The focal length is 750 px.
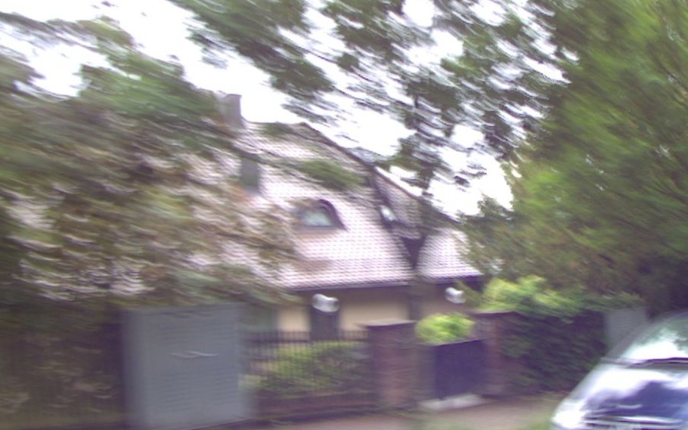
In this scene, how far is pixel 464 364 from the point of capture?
11993 millimetres

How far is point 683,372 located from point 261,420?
18.6ft

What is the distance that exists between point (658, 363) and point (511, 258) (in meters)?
11.9

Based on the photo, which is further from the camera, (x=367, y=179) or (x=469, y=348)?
(x=469, y=348)

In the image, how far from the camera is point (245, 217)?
1133cm

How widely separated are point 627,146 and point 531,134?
6.94 feet

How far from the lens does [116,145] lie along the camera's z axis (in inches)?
285

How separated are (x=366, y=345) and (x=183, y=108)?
5557 mm

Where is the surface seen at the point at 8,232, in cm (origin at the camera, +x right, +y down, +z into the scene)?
(-364, 20, 851)

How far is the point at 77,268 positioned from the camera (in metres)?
8.98

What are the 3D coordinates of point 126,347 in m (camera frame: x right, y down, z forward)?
(-2.63, 1.56, 9.24)

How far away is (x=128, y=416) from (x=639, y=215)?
7.76 m

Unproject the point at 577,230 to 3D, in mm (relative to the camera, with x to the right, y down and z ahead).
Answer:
(4641, 302, 14649)

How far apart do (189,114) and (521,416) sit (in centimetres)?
554

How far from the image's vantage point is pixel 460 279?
1826cm

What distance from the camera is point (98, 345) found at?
29.2ft

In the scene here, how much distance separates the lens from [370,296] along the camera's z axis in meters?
19.0

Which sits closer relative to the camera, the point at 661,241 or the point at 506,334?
the point at 661,241

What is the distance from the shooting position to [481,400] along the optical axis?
11.9 meters

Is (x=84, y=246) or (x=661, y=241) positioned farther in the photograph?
(x=661, y=241)

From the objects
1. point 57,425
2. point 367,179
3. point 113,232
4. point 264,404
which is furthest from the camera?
point 264,404

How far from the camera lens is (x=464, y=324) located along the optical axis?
14648 millimetres

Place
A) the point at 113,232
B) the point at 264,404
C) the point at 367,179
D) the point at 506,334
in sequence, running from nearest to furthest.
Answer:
the point at 367,179, the point at 113,232, the point at 264,404, the point at 506,334
